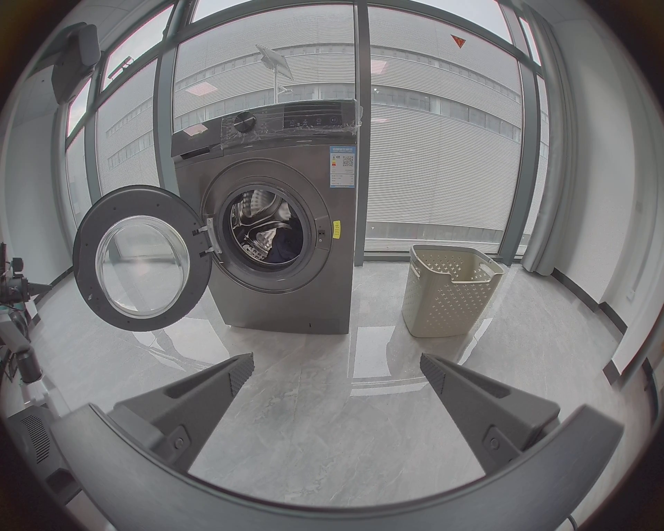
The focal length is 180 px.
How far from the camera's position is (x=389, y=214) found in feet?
4.023

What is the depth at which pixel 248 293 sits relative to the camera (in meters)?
0.653

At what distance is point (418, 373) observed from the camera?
1.888 ft

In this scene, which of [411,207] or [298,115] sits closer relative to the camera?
[298,115]

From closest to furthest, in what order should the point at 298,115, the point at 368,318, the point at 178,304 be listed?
the point at 298,115, the point at 178,304, the point at 368,318

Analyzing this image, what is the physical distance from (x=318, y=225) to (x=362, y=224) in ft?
2.301

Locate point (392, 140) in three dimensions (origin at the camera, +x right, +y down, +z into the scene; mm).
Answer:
(371, -790, 961)

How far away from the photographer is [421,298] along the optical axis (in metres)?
0.641

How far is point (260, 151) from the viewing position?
1.349 ft

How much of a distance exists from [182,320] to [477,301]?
1.434 metres

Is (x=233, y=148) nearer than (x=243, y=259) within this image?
Yes

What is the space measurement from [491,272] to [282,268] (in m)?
0.864

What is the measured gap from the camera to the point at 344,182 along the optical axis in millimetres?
453

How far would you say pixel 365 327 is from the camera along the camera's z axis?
795mm

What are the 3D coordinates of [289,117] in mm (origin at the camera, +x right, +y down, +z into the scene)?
(-111, -373, 366)

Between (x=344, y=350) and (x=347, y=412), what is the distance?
9.94 inches

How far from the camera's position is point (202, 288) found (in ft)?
1.747

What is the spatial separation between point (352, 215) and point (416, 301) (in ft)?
1.442

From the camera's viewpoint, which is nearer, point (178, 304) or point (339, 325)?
point (178, 304)

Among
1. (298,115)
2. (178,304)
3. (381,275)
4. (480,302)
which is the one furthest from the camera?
(381,275)

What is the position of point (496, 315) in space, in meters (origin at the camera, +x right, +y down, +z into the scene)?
(0.938, 0.290, 0.789)

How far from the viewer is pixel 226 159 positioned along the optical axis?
0.419 meters

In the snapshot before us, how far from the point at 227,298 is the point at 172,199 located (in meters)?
0.436
